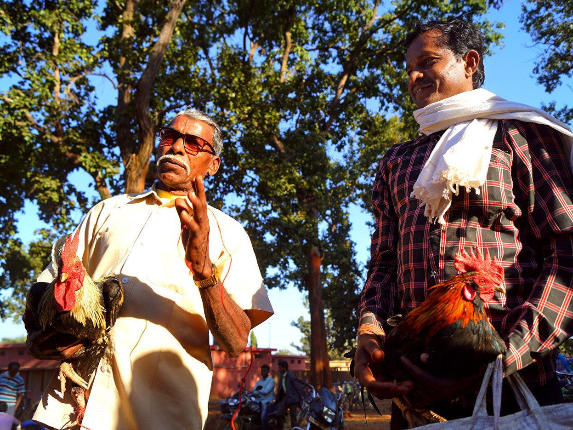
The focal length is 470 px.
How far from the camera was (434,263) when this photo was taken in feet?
6.03

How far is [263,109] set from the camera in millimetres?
12965

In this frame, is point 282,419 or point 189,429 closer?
point 189,429

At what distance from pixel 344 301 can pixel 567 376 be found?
1398cm

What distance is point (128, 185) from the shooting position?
32.1 feet

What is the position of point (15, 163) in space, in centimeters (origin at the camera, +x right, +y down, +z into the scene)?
(-714, -135, 1247)

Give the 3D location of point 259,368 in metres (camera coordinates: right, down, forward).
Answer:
(-1.40, 8.08, 24.79)

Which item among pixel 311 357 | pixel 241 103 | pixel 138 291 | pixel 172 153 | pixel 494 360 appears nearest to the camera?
pixel 494 360

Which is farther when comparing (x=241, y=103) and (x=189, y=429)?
(x=241, y=103)

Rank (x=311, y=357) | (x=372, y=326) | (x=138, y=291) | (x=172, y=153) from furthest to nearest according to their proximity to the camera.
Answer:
(x=311, y=357)
(x=172, y=153)
(x=138, y=291)
(x=372, y=326)

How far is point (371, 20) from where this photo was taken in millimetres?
16575

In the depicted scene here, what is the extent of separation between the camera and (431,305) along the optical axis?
1.72m

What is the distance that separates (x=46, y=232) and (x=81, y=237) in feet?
47.2

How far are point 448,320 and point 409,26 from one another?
14.6m

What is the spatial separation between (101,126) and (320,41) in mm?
8610

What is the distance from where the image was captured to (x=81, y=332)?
210cm

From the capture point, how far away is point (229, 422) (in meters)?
11.5

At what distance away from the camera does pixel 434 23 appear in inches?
89.0

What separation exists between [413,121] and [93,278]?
13935 mm

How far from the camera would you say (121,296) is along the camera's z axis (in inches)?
87.7

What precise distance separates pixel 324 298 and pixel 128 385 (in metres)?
22.1

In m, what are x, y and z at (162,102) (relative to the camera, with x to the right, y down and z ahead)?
(-3.54, -3.21, 13.51)

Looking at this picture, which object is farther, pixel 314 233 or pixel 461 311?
pixel 314 233
